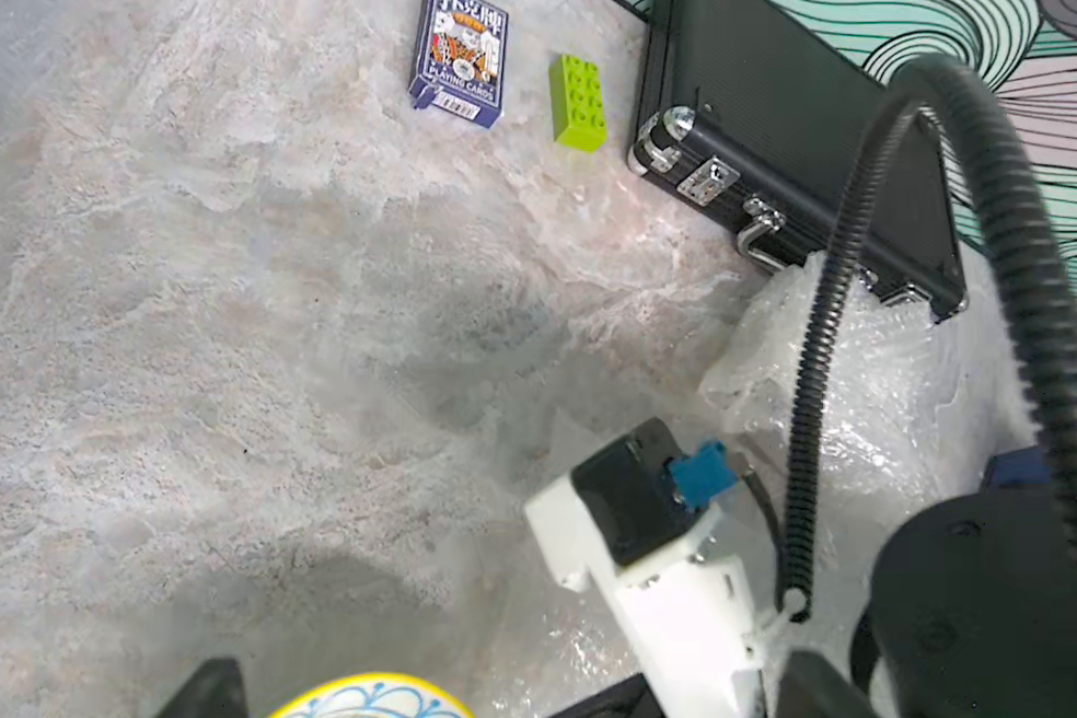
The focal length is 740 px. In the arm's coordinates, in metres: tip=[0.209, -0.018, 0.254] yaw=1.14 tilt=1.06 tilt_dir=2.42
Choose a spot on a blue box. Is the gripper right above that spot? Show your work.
Blue box: at (463, 39)
Going straight down, the gripper lands at: (215, 697)
Gap right in the image: about 0.088 m
Gap up in the image: about 0.357 m
Image right, in the arm's axes = (cos(yaw), sin(yaw)) = (cos(1.14), sin(1.14)) = (0.418, 0.909)
Image up, in the arm's axes = (-sin(yaw), cos(yaw)) = (-0.909, 0.418)
Move = gap right * image right + gap up * image up = 0.088 * (0.418, 0.909) + 0.357 * (-0.909, 0.418) = (-0.288, 0.229) m
Goal = tip + move = (0.209, -0.018) + (-0.288, 0.229) = (-0.079, 0.211) m
Distance to move = sqrt((-0.288)^2 + 0.229^2) = 0.368 m
Lined up (within 0.02 m)? 0.368 >= 0.02, so no
